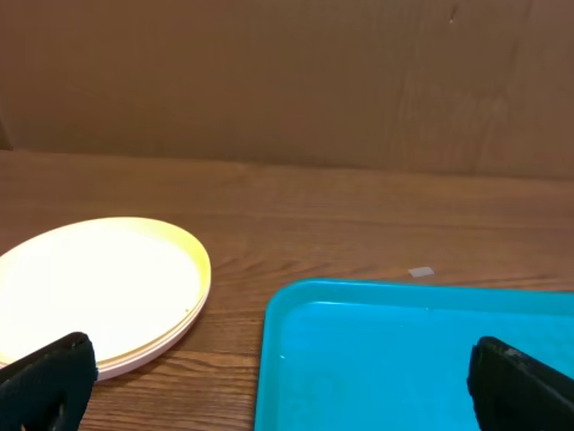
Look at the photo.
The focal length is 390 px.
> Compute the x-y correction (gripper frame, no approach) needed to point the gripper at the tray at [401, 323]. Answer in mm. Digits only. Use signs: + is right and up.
101, -154
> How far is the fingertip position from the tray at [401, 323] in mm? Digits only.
261
